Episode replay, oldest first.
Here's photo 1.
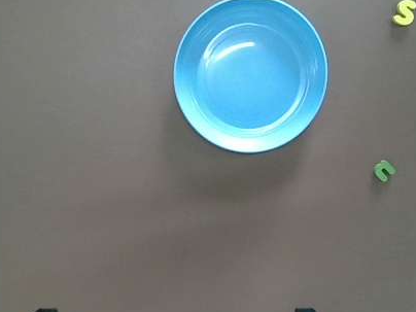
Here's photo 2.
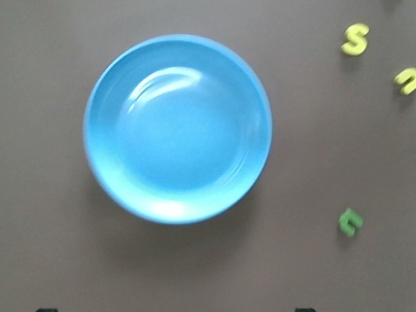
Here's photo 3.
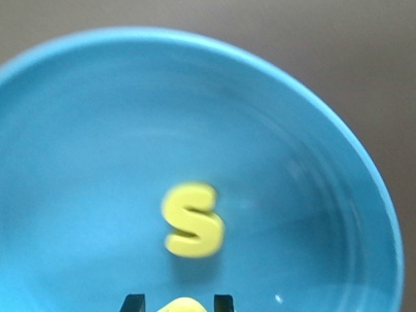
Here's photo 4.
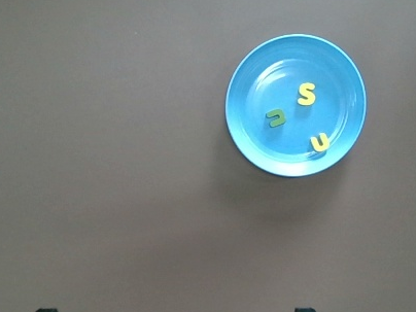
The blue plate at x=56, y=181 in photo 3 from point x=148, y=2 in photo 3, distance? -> 85mm
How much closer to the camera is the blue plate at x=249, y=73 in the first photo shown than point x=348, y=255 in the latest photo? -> 84mm
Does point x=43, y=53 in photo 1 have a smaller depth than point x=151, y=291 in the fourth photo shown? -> Yes
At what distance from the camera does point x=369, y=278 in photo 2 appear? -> 493mm
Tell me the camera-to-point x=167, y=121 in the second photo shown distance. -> 438mm
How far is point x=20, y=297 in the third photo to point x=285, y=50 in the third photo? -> 167mm
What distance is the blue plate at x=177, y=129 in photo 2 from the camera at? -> 441mm
